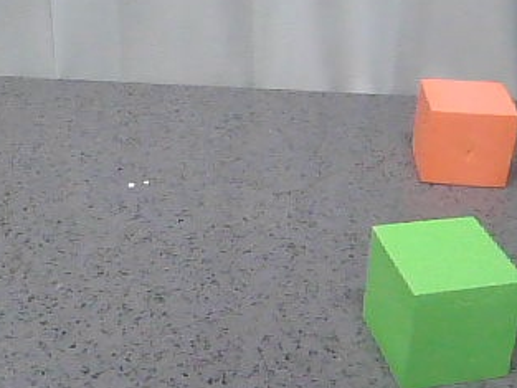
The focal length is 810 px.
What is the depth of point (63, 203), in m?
0.56
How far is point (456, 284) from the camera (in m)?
0.40
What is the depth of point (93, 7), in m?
0.73
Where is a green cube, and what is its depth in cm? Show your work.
Location: (445, 288)
Opposite edges: (436, 219), (452, 382)
Apparent size = √((452 - 436)² + (382 - 219)²) = 164 px
True size ≈ 8.4 cm
Distance from the camera = focal length · true size / apparent size = 810 · 8.4 / 164 = 41.5 cm
